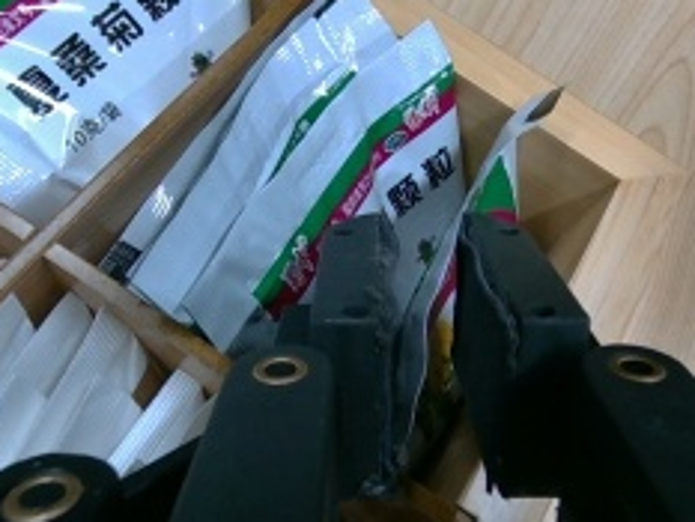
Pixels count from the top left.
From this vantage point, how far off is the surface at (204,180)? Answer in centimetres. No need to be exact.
Depth: 10 centimetres.
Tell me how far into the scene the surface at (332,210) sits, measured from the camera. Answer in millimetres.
Maybe 107 millimetres.
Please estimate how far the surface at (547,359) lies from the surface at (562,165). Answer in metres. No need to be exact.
Around 0.06 metres.
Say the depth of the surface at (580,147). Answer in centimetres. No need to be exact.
Somewhere near 12 centimetres.
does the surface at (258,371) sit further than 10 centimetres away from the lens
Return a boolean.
False
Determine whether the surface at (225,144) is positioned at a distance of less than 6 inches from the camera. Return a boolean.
True
